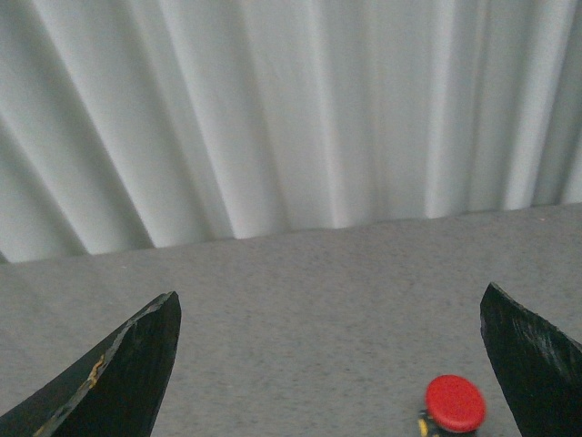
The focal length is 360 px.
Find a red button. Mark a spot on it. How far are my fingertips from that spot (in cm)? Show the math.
Where the fingertips would meet: pixel (327, 289), depth ≈ 10.2 cm
Red button: pixel (456, 402), depth ≈ 23.3 cm
Forward = object depth − fingertip depth = 23.3 − 10.2 = 13.1 cm
Right of the fingertips ≈ 9.7 cm
Down from the fingertips ≈ 9.7 cm
Distance = √(forward² + right² + down²) = √(13.1² + 9.7² + 9.7²) = 19.0 cm
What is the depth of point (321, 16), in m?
0.416
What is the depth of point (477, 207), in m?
0.532
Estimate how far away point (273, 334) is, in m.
0.394
